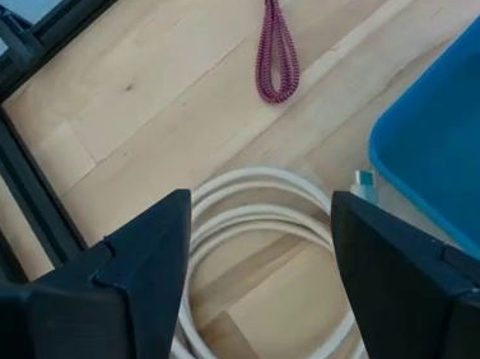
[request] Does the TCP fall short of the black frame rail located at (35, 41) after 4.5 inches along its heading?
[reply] yes
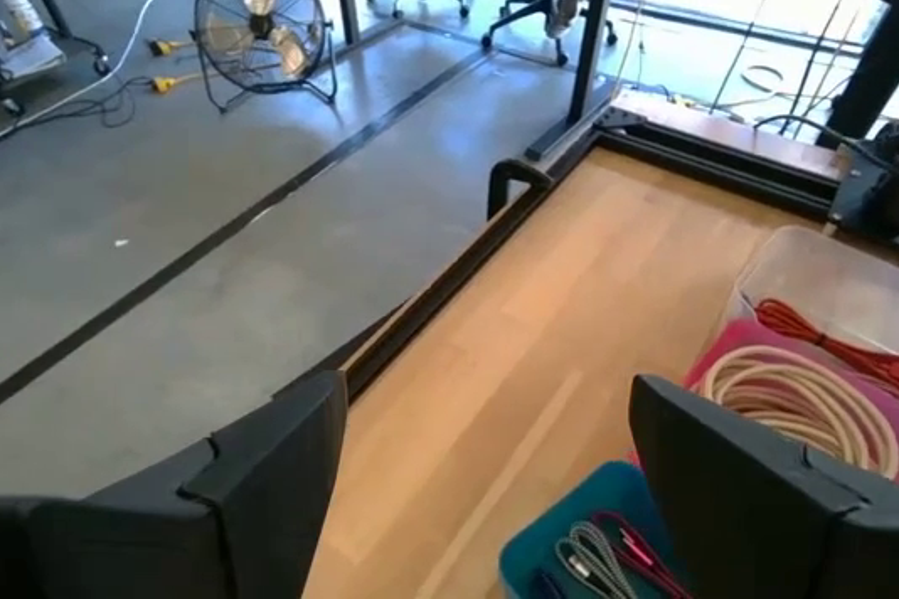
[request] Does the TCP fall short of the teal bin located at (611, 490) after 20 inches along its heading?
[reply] no
